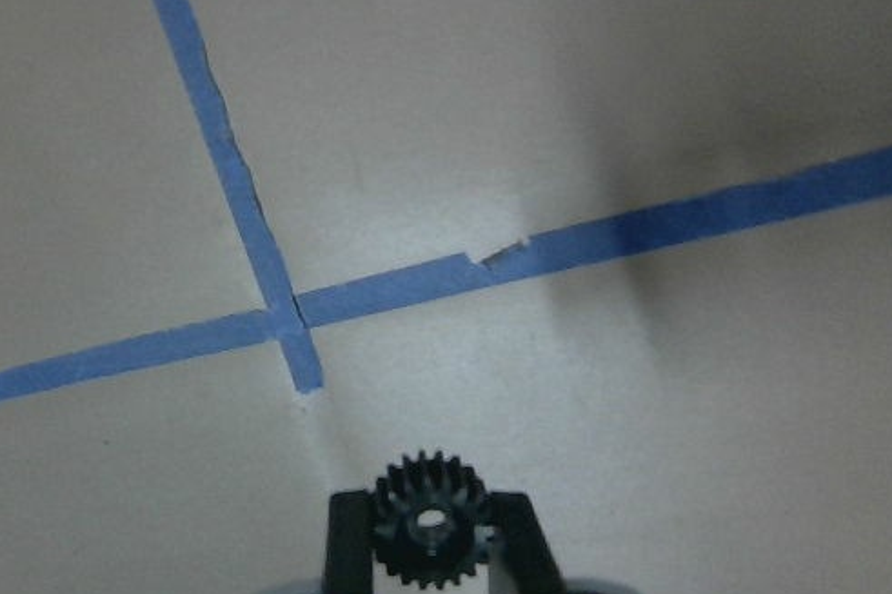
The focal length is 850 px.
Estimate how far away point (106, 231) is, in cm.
24.6
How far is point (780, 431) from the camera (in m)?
0.192
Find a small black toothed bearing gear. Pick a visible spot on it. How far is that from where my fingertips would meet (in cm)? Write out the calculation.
Where the fingertips would meet: at (429, 545), depth ~ 16.0 cm
Small black toothed bearing gear: at (429, 500), depth ~ 15.1 cm
Forward = object depth - fingertip depth = 15.1 - 16.0 = -0.9 cm
Right of the fingertips ~ -0.1 cm
Down from the fingertips ~ -1.1 cm
Straight-line distance = sqrt(forward**2 + right**2 + down**2) = sqrt((-0.9)**2 + (-0.1)**2 + (-1.1)**2) = 1.4 cm
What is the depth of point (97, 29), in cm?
22.8
